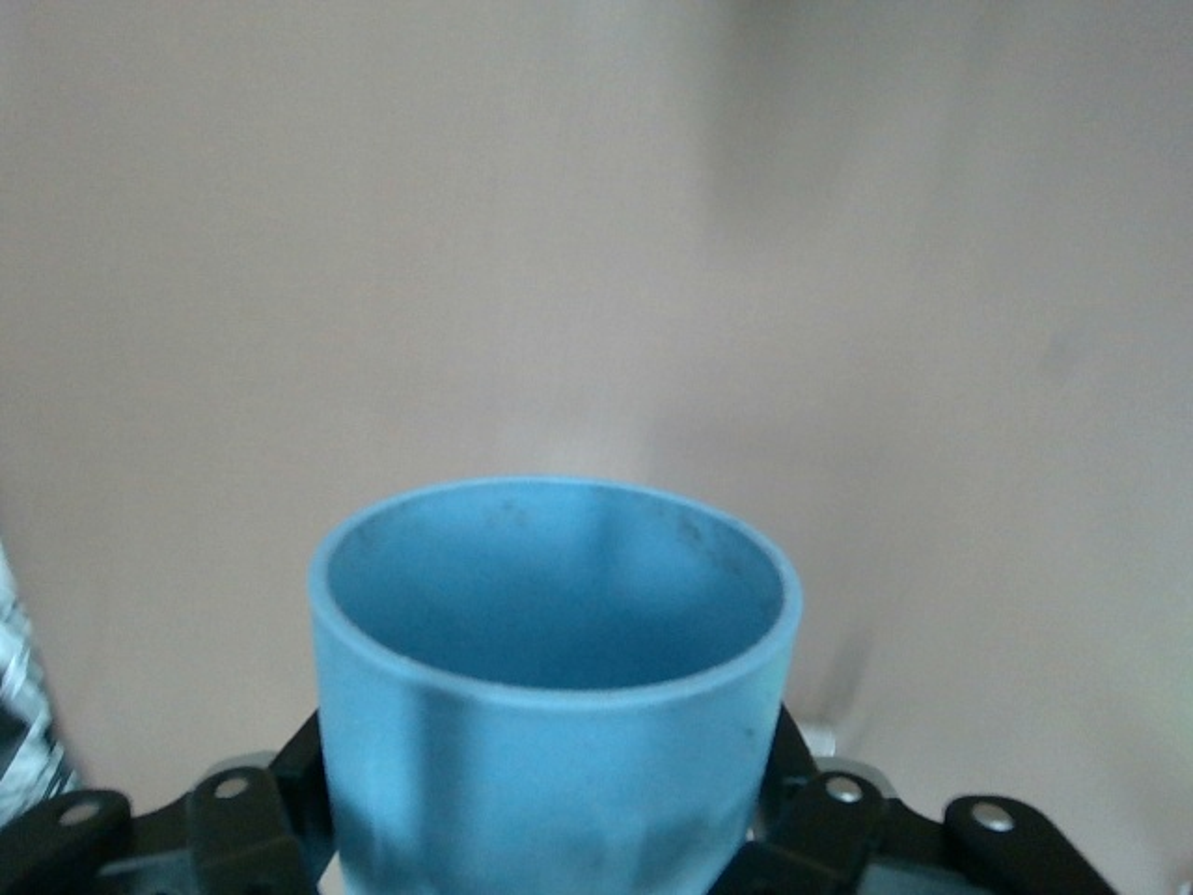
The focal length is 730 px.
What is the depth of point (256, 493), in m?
0.48
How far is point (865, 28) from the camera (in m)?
0.32
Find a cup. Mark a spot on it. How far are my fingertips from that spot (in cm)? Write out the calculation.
Where the fingertips would meet: at (557, 728), depth ≈ 16.4 cm
Cup: at (552, 657), depth ≈ 15.2 cm
Ahead = object depth - fingertip depth = 15.2 - 16.4 = -1.2 cm
Right of the fingertips ≈ 0.0 cm
Down from the fingertips ≈ -2.0 cm
Straight-line distance = √(ahead² + right² + down²) = √((-1.2)² + 0.0² + (-2.0)²) = 2.3 cm
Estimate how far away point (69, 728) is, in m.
0.62
